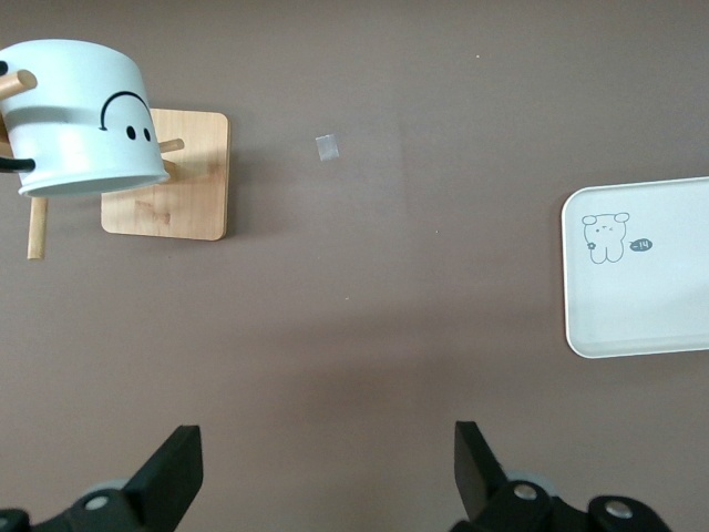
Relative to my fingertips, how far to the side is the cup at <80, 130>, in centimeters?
16.5 centimeters left
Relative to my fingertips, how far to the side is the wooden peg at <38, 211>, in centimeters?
23.3 centimeters left
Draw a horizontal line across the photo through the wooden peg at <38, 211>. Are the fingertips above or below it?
Below
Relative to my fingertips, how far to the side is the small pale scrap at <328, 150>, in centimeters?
2.8 centimeters left
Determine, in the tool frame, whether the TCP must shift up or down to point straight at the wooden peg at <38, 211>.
Up
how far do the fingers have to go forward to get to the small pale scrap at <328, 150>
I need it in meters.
0.396 meters
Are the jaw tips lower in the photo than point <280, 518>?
No
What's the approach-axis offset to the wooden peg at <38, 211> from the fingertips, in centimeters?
16.7 centimeters
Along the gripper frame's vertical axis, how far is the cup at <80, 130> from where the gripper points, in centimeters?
14.1 centimeters up
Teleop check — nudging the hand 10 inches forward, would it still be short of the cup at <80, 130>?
No
